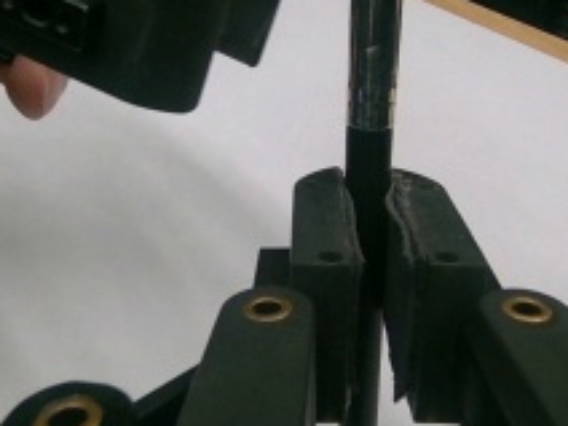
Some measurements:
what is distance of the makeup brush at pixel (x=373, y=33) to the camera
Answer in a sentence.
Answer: Seen from the camera, the makeup brush at pixel (x=373, y=33) lies at a depth of 8.5 centimeters.
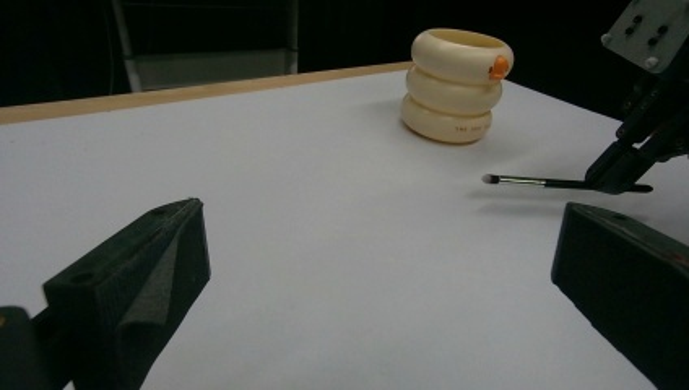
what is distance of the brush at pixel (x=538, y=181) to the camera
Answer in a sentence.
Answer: Seen from the camera, the brush at pixel (x=538, y=181) lies at a depth of 29.3 centimeters.
